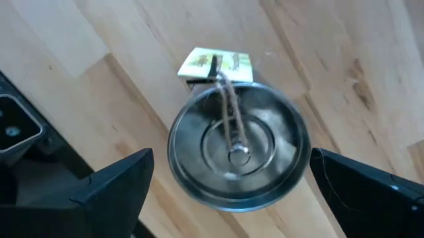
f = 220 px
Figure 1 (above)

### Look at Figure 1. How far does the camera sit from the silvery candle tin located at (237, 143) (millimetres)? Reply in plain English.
From where the picture was taken, the silvery candle tin located at (237, 143) is about 109 millimetres away.

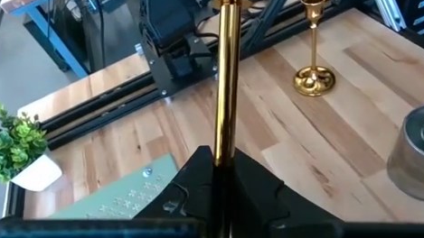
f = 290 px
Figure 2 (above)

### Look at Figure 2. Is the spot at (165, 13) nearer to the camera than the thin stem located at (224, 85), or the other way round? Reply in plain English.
Depth-wise, of the thin stem located at (224, 85) and the spot at (165, 13), the nearer is the thin stem located at (224, 85).

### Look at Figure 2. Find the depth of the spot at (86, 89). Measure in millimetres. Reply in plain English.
The distance from the camera to the spot at (86, 89) is 649 millimetres.

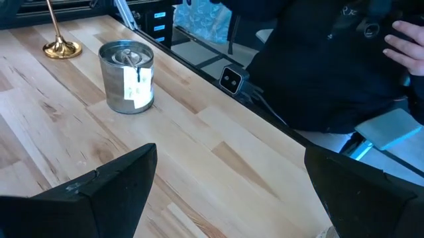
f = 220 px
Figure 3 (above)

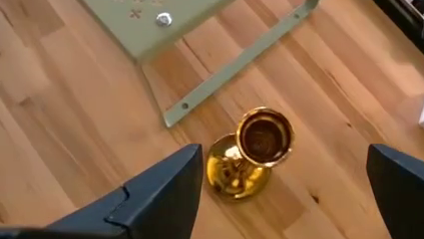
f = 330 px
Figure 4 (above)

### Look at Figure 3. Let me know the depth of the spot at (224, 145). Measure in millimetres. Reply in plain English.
Seen from the camera, the spot at (224, 145) lies at a depth of 347 millimetres.

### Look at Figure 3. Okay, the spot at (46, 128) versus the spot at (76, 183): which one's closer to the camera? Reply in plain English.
Of the spot at (76, 183) and the spot at (46, 128), the one nearer the lens is the spot at (76, 183).

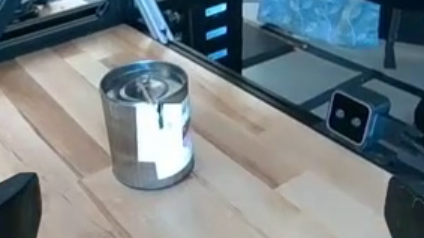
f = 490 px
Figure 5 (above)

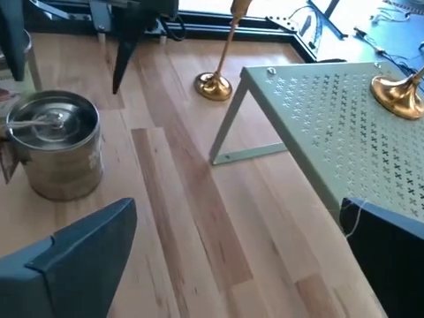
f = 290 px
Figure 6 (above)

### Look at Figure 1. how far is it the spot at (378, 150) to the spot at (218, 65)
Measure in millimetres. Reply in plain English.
The real-world distance between the spot at (378, 150) and the spot at (218, 65) is approximately 203 millimetres.

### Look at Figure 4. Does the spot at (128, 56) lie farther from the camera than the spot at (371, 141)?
No

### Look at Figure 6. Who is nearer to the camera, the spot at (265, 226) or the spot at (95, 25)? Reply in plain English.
The spot at (265, 226) and the spot at (95, 25) differ in depth, and the closer of them is the spot at (265, 226).

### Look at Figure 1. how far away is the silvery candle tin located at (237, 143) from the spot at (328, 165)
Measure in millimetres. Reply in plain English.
The spot at (328, 165) and the silvery candle tin located at (237, 143) sit about 42 millimetres from each other.

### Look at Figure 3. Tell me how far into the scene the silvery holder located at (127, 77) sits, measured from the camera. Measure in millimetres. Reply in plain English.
The scene depth at the silvery holder located at (127, 77) is 299 millimetres.

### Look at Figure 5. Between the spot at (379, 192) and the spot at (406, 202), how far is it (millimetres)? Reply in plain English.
Measured in 3D, the distance from the spot at (406, 202) to the spot at (379, 192) is 343 millimetres.

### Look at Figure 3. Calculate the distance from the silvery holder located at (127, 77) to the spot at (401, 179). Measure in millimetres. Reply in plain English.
Straight-line distance, the silvery holder located at (127, 77) to the spot at (401, 179): 303 millimetres.

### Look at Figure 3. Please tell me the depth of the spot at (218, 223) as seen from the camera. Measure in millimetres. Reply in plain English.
As far as I can tell, the spot at (218, 223) is 258 millimetres from the camera.

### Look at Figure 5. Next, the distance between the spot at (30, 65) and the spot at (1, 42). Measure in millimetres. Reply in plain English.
In the real scene, the spot at (30, 65) and the spot at (1, 42) are separated by 64 millimetres, point to point.

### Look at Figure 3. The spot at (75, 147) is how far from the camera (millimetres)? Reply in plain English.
In camera coordinates, the spot at (75, 147) has a depth of 292 millimetres.

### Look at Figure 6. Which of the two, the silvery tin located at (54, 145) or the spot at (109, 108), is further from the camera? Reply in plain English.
From the camera's viewpoint, the farther of the silvery tin located at (54, 145) and the spot at (109, 108) is the spot at (109, 108).

